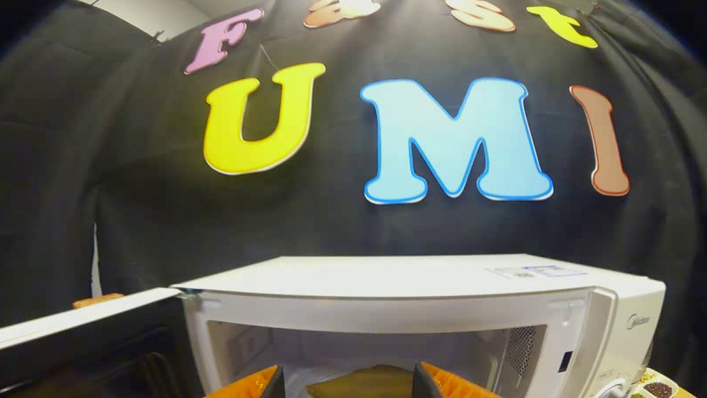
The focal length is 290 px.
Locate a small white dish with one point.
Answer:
[648, 395]

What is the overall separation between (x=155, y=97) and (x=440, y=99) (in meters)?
0.826

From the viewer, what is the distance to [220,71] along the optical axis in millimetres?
685

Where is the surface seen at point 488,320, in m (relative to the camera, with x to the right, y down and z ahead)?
(0.086, 0.082, 0.151)

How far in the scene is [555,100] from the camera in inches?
18.69

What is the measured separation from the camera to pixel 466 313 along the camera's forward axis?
0.154 metres

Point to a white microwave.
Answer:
(412, 281)

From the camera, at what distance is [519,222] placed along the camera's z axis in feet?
1.474

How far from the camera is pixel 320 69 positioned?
1.980ft

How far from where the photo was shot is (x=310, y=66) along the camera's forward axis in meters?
0.612

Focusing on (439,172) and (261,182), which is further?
(261,182)

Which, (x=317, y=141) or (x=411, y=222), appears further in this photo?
(x=317, y=141)

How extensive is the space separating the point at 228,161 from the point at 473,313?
0.577 metres

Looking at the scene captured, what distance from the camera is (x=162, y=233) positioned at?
23.34 inches

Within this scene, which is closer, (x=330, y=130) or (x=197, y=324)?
(x=197, y=324)

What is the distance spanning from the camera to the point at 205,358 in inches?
6.94

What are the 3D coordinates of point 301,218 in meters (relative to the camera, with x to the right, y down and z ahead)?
(-0.097, 0.041, 0.536)

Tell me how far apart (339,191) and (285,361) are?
0.345 metres

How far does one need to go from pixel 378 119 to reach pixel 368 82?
114 millimetres
